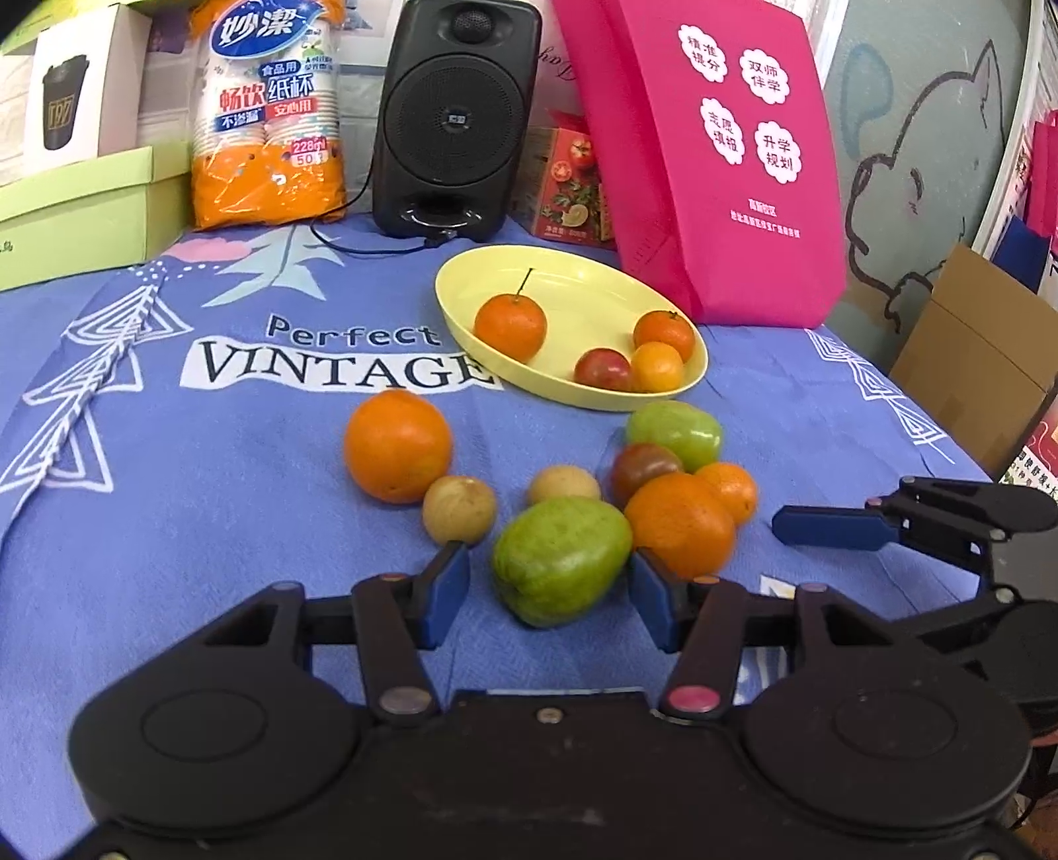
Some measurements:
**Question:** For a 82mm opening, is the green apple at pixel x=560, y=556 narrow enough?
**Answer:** yes

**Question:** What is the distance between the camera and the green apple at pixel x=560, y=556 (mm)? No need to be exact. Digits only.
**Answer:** 131

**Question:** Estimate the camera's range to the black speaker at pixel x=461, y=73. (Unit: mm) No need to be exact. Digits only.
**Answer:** 314

